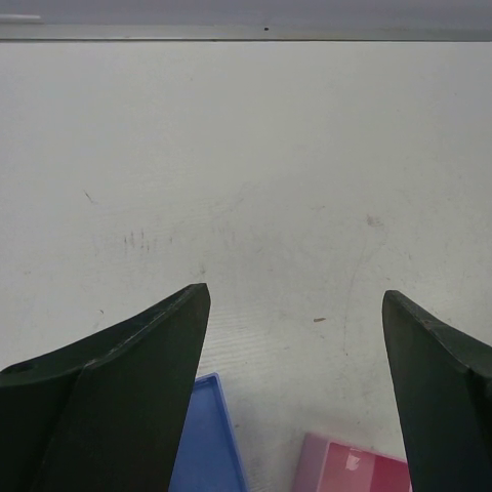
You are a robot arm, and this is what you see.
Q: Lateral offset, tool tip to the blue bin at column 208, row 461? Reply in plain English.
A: The horizontal offset in the image from the tool tip to the blue bin at column 208, row 461 is 79 mm to the left.
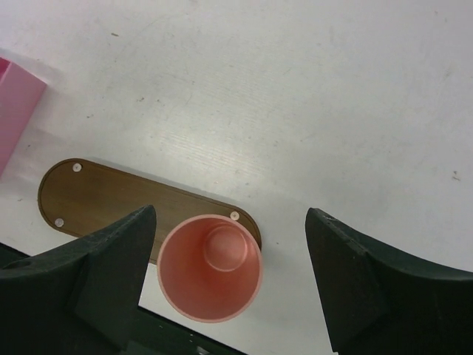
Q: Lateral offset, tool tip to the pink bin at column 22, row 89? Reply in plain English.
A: The horizontal offset in the image from the tool tip to the pink bin at column 22, row 89 is 291 mm to the left.
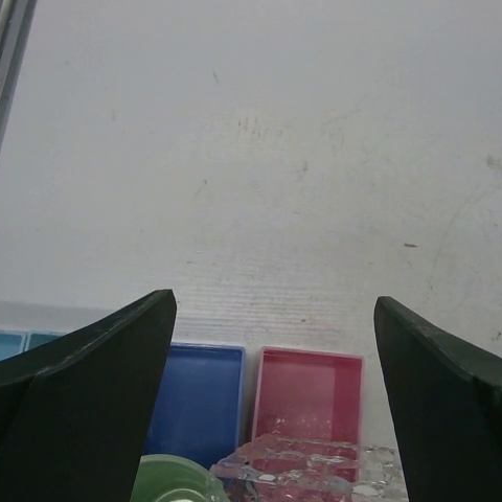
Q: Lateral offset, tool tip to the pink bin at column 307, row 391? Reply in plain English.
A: The horizontal offset in the image from the tool tip to the pink bin at column 307, row 391 is 22 mm to the right.
